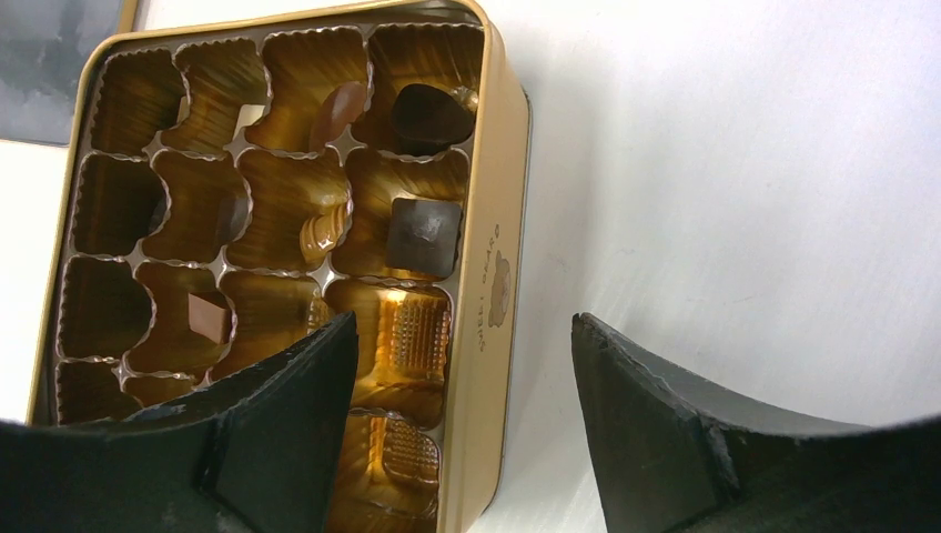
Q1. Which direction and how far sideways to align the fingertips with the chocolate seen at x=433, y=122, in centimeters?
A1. left by 1.1

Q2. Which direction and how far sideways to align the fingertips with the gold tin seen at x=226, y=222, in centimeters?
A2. left by 9.5

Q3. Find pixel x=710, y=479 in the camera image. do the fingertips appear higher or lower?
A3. higher

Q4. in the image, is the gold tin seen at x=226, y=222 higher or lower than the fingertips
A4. higher

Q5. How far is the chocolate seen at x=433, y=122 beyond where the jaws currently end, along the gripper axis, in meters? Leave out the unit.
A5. 0.069

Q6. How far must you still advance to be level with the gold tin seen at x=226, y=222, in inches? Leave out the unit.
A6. 2.1

